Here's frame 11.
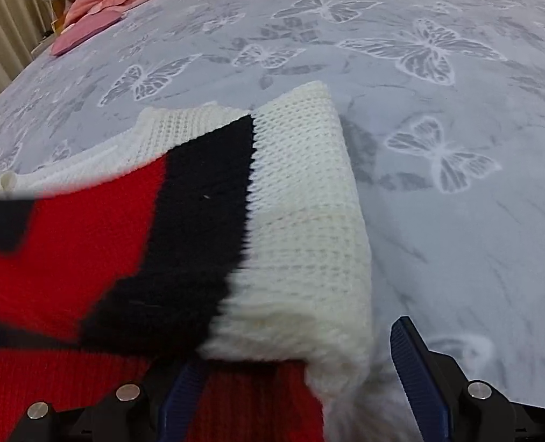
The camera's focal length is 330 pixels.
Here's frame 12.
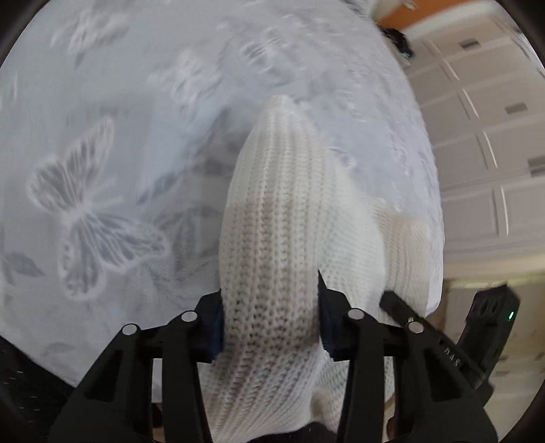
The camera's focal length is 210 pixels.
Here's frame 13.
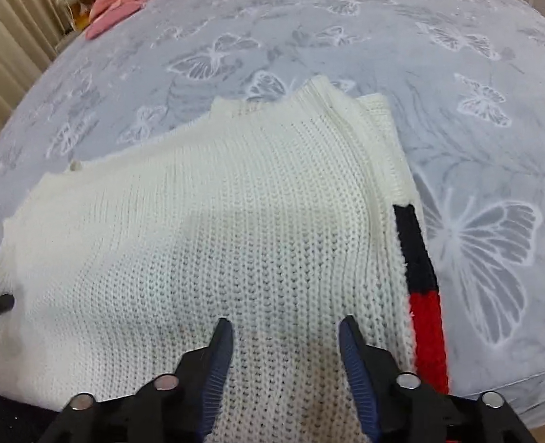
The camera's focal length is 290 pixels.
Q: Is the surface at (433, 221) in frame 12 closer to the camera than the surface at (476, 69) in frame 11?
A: No
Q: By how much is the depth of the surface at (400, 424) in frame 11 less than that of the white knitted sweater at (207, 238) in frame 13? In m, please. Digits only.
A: 0.062
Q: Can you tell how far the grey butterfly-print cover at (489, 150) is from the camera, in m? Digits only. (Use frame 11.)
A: 0.177
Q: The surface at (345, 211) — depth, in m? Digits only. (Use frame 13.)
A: 0.153
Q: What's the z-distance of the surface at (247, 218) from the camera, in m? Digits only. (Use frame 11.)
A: 0.148
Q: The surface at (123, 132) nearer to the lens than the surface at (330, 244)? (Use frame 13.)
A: No
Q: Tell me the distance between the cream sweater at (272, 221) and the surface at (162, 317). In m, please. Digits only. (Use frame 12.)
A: 0.113
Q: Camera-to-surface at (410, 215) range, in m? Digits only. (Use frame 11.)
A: 0.162
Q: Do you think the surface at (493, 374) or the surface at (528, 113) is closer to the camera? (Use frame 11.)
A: surface at (493, 374)
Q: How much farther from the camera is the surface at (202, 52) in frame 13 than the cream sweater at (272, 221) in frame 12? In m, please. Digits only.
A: 0.281
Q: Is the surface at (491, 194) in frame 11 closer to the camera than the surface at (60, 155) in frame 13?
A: Yes
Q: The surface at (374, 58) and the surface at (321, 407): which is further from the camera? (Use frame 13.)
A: surface at (374, 58)
